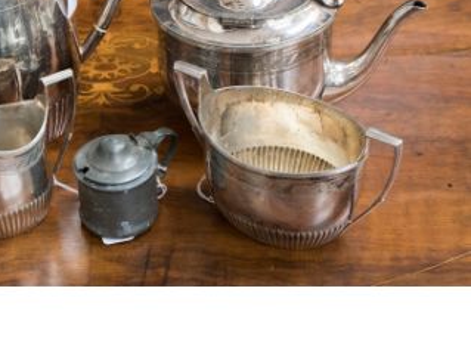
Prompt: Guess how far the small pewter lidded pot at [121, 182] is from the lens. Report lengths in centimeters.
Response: 96.3

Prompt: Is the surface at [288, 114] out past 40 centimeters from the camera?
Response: yes

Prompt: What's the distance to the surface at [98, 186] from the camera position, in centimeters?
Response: 96.3

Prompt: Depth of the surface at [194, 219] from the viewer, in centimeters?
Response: 100.6

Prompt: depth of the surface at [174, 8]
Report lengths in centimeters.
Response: 105.5

